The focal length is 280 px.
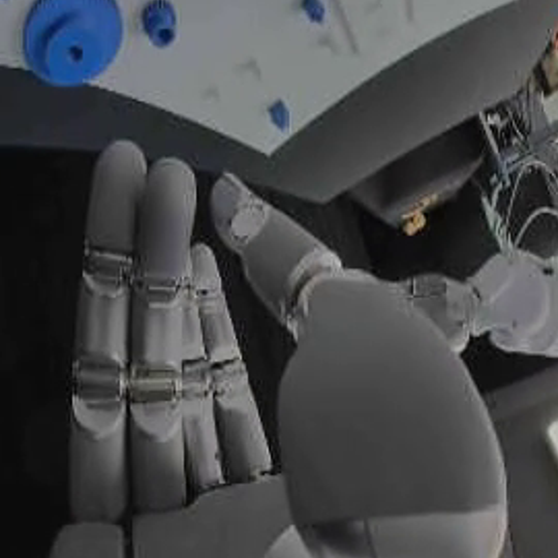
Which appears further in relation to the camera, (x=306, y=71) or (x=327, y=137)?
(x=327, y=137)

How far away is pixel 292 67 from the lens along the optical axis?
0.251 m

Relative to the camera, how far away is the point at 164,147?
28.0cm

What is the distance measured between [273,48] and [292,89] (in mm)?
67

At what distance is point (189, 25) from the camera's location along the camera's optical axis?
0.165 metres

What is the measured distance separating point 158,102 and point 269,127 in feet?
0.504

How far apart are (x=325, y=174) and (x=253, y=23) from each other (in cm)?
41.5

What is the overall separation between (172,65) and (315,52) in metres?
0.136

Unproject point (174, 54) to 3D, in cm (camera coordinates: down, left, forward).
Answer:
(-13.8, 7.7, 18.1)

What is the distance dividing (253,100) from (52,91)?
0.188 meters

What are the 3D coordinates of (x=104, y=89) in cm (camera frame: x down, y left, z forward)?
(-12.2, 13.4, 17.7)

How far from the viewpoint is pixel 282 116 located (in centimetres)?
29.3

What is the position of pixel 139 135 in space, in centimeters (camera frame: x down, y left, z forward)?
(-11.6, 13.5, 24.4)

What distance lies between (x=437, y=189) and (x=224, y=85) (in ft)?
4.578

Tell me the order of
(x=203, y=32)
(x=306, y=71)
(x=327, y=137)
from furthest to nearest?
1. (x=327, y=137)
2. (x=306, y=71)
3. (x=203, y=32)

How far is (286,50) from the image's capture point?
228 mm

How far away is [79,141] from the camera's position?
20.5 cm

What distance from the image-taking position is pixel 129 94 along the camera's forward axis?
189 millimetres

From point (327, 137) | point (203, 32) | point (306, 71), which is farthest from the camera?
point (327, 137)

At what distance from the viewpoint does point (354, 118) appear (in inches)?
16.14

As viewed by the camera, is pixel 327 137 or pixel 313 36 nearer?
pixel 313 36

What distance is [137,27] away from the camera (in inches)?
5.69
